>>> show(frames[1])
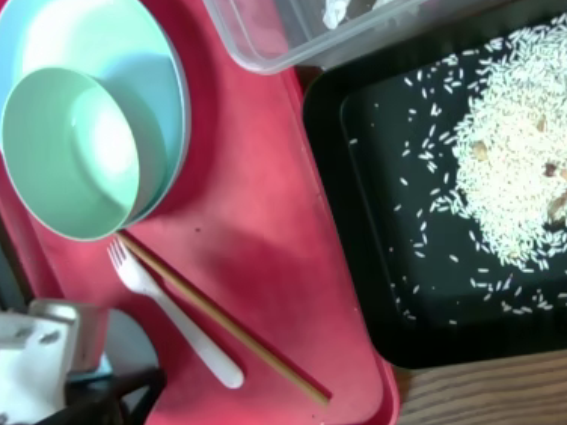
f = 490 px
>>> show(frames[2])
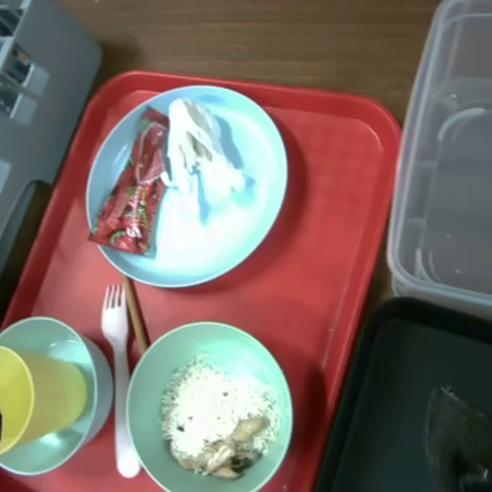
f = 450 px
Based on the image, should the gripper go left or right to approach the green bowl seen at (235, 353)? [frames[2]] right
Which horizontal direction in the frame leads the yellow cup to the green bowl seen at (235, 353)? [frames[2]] right
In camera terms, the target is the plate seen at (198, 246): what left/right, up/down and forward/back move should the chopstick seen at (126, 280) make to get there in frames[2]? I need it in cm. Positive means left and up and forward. [-6.4, +3.0, -1.0]
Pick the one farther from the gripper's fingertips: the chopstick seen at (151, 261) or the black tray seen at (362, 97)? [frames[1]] chopstick
